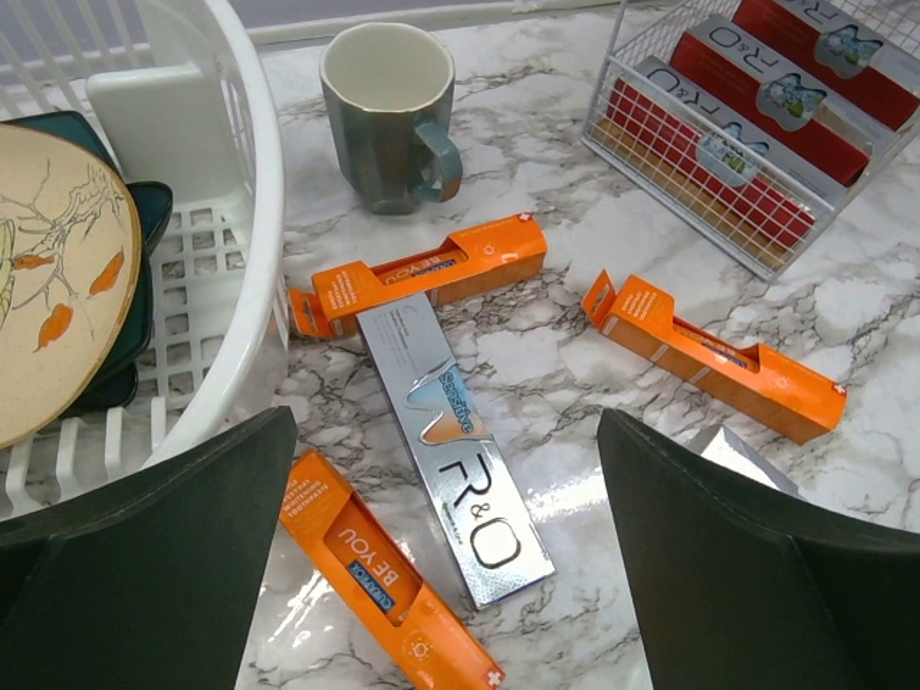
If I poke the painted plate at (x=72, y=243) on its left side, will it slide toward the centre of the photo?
yes
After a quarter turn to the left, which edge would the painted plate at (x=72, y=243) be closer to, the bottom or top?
bottom
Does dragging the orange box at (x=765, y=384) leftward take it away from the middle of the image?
no
